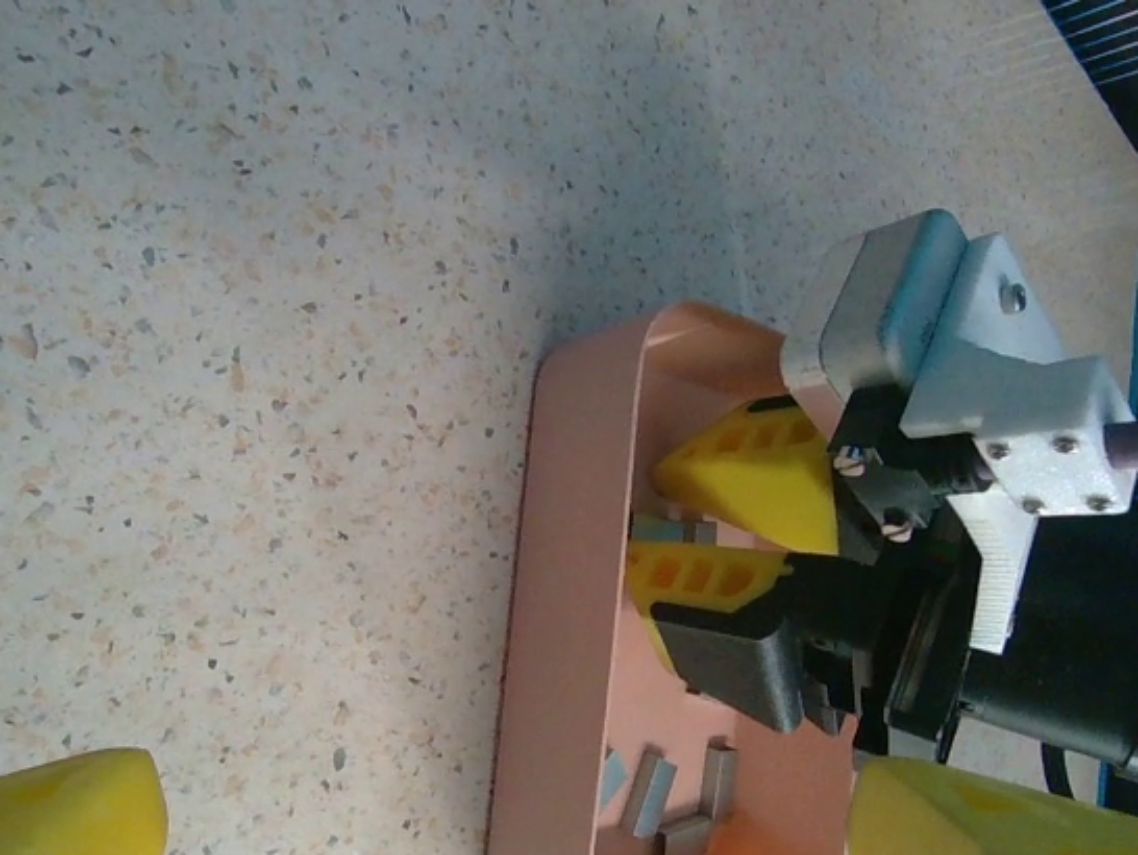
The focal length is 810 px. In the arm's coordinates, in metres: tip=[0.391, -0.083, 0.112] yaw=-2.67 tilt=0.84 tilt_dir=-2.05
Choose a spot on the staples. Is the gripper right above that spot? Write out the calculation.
Staples: pixel (653, 795)
Where the gripper would land: (180, 655)
Gap right in the image: about 0.148 m
Gap up in the image: about -0.066 m
Image right, in the arm's axes = (cos(yaw), sin(yaw)) = (cos(-2.67), sin(-2.67)) = (-0.891, -0.454)
Image up, in the arm's axes = (-sin(yaw), cos(yaw)) = (0.454, -0.891)
Move = gap right * image right + gap up * image up = 0.148 * (-0.891, -0.454) + (-0.066) * (0.454, -0.891) = (-0.162, -0.008) m
New position = tip + move = (0.391, -0.083) + (-0.162, -0.008) = (0.229, -0.091) m
Distance to move = sqrt((-0.162)^2 + (-0.008)^2) = 0.162 m
Lined up (within 0.02 m)? 0.162 >= 0.02, so no
